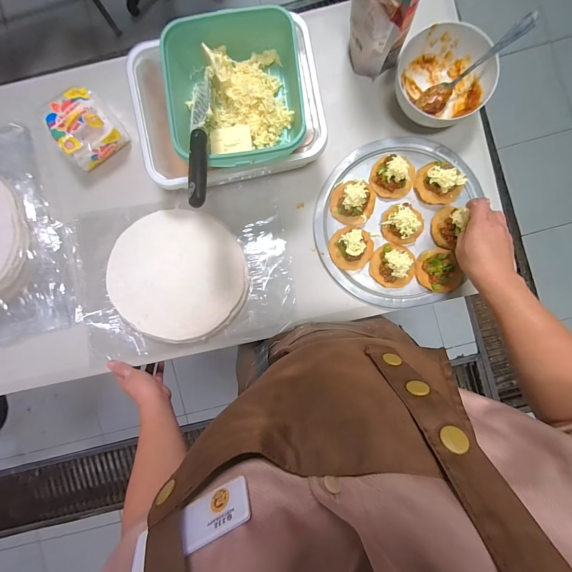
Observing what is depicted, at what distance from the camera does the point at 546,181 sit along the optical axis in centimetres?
150.5

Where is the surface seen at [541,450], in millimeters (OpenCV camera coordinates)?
(148, 95, 161)

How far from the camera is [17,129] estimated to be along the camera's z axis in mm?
558

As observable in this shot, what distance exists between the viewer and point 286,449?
18.6 cm

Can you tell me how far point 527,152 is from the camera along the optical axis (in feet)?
5.059

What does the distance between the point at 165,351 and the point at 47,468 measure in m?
1.652

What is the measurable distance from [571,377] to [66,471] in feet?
6.967

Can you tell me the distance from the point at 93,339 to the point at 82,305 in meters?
0.072

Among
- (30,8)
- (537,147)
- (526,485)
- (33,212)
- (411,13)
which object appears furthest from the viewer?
(537,147)

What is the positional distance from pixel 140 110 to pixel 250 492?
1.847ft

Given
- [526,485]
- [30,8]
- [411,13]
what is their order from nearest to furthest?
[526,485] → [411,13] → [30,8]

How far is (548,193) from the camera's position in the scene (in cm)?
151.3

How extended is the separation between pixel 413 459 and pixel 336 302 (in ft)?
1.206

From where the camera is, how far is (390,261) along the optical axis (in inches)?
19.09

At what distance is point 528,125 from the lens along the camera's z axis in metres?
1.508

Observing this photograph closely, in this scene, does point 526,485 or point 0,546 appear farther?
point 0,546

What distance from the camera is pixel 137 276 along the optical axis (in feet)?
1.715

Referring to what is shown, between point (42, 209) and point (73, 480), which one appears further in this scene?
point (73, 480)

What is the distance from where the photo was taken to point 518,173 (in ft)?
5.322

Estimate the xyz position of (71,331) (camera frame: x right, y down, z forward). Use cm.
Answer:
(-42.4, 9.0, 55.0)

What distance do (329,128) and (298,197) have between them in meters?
0.145

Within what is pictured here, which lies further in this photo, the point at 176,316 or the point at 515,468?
the point at 176,316

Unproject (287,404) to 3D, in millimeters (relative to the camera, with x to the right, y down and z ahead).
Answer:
(1, 95, 224)
